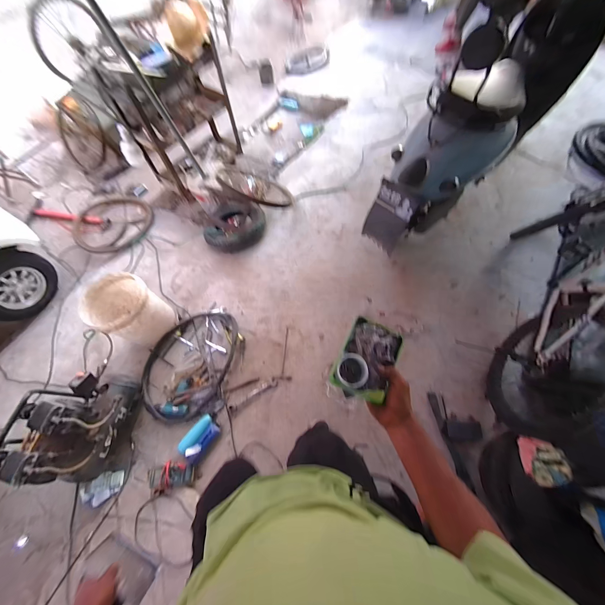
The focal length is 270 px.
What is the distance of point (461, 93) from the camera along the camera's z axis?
1057 mm

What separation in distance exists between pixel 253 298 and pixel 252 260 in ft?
0.85

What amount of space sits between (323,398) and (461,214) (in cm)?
146.9

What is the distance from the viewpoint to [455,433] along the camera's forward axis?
4.357 feet

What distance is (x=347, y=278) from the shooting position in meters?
1.64

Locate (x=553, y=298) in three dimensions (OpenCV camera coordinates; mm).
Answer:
(1233, -18, 1316)

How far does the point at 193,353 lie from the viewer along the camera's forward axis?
4.886 feet

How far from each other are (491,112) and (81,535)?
8.355ft

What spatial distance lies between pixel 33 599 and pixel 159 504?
609 mm

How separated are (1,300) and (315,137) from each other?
2.48m

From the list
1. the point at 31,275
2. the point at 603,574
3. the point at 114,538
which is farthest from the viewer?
the point at 31,275

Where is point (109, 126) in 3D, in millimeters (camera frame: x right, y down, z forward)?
(-1539, -1402, 2136)

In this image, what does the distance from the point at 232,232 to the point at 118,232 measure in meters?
0.86

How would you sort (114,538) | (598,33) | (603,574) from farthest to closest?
1. (598,33)
2. (603,574)
3. (114,538)

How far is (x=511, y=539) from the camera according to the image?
45.80 inches

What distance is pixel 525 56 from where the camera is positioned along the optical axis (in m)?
1.53

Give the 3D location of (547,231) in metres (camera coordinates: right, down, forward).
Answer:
(1.481, -0.430, 1.621)

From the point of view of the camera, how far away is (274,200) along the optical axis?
1881 mm

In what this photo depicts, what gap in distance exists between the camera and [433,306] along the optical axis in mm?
1613

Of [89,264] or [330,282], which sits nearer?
[330,282]

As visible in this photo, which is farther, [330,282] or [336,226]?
[336,226]

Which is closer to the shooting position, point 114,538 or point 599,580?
point 114,538

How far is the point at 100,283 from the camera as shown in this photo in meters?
1.39
